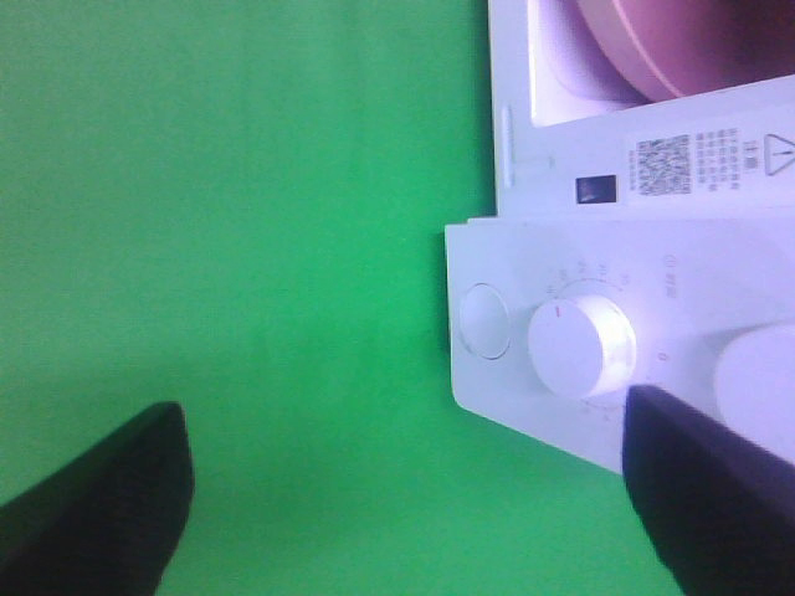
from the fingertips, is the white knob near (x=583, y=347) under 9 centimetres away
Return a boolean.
false
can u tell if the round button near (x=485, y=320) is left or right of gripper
right
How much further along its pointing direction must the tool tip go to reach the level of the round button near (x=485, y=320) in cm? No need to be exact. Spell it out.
fourteen centimetres
